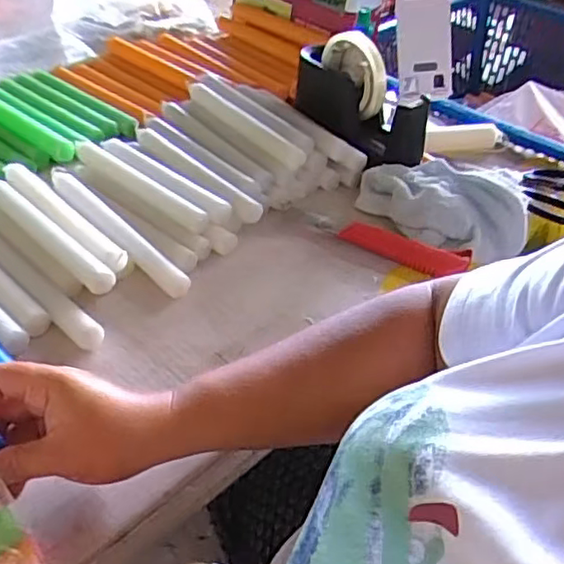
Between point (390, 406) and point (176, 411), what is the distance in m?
0.129

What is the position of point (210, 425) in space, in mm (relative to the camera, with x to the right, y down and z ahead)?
(-43, 87, 383)

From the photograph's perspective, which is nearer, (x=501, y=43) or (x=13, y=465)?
(x=13, y=465)

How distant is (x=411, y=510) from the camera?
0.865 feet

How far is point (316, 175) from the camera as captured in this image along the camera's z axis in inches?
26.85

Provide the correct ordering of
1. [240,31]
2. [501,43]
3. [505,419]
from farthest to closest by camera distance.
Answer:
1. [501,43]
2. [240,31]
3. [505,419]

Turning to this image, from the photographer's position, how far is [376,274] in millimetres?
590

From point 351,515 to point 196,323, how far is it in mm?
273

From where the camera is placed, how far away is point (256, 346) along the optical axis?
20.15 inches

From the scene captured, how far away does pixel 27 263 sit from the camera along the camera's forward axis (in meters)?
0.539

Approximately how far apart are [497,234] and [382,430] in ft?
1.164

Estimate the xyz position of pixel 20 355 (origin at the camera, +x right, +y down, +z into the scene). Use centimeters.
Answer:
(-20.3, 5.7, 48.9)

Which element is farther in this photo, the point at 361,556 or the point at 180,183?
the point at 180,183

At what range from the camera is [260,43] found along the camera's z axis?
86.4cm

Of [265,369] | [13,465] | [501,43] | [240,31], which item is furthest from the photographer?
[501,43]

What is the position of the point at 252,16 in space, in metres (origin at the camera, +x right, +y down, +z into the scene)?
(-0.042, -0.378, 0.898)

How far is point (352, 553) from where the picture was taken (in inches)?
10.59

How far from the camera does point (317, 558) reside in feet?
0.923

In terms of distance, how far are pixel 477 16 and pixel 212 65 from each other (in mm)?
564

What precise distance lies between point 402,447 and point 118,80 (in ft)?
2.299

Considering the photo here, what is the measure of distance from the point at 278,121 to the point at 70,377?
0.408m

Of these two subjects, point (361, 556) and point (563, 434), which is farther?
point (361, 556)

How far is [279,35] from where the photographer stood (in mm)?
858
